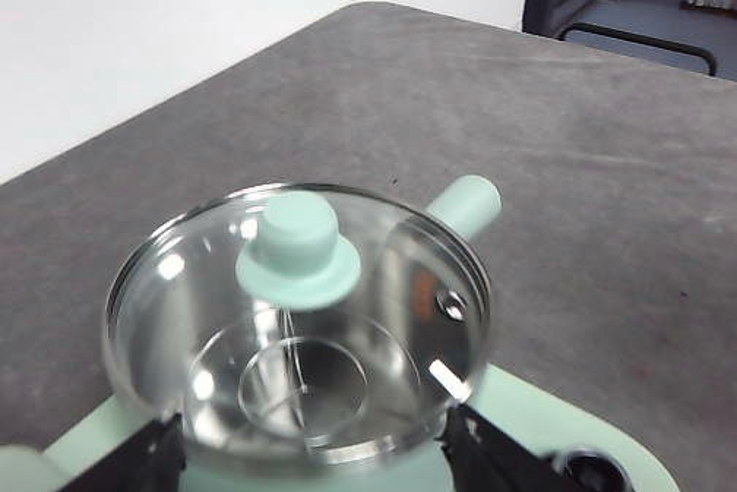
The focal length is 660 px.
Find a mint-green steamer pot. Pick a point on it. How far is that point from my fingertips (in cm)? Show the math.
Where the fingertips would meet: pixel (320, 428), depth: about 12.3 cm
Mint-green steamer pot: pixel (282, 283), depth: about 25.0 cm
Ahead = object depth - fingertip depth = 25.0 - 12.3 = 12.7 cm
Right of the fingertips: about -1.3 cm
Down from the fingertips: about -2.4 cm
Distance = sqrt(ahead^2 + right^2 + down^2) = sqrt(12.7^2 + (-1.3)^2 + (-2.4)^2) = 13.0 cm
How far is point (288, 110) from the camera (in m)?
0.697
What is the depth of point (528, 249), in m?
0.518
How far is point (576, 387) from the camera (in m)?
0.415
